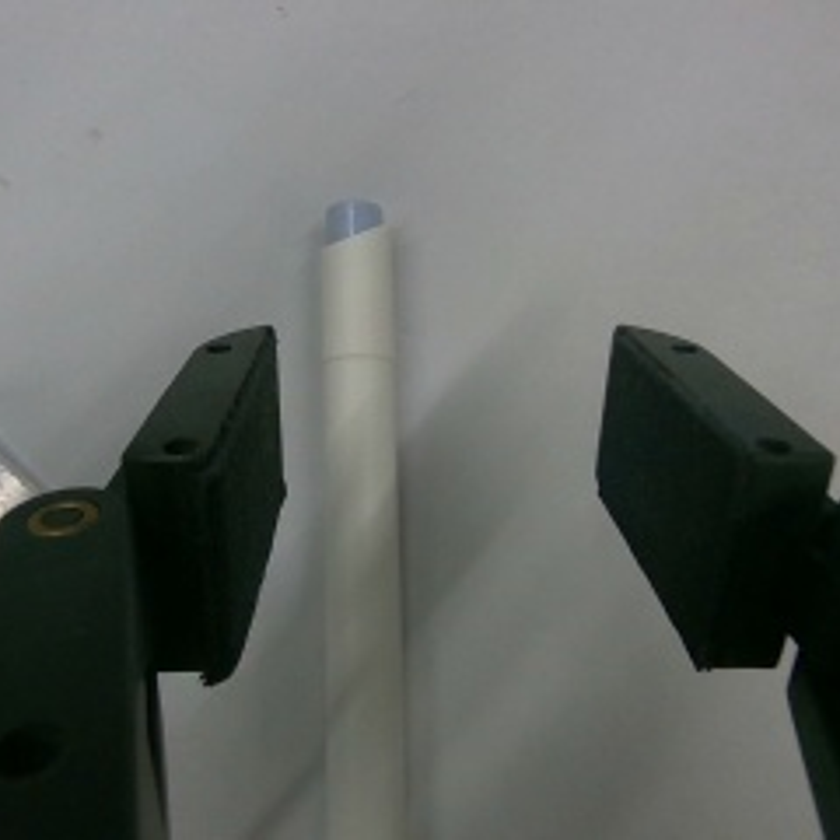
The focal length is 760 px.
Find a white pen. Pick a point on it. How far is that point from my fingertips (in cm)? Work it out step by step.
Where the fingertips would meet: pixel (460, 433), depth ≈ 11.2 cm
White pen: pixel (362, 526), depth ≈ 13.1 cm
Forward = object depth - fingertip depth = 13.1 - 11.2 = 1.9 cm
Right of the fingertips ≈ -1.5 cm
Down from the fingertips ≈ 1.6 cm
Distance = √(forward² + right² + down²) = √(1.9² + (-1.5)² + 1.6²) = 2.9 cm
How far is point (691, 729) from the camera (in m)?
0.13
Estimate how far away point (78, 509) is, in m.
0.08
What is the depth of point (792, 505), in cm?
7.5
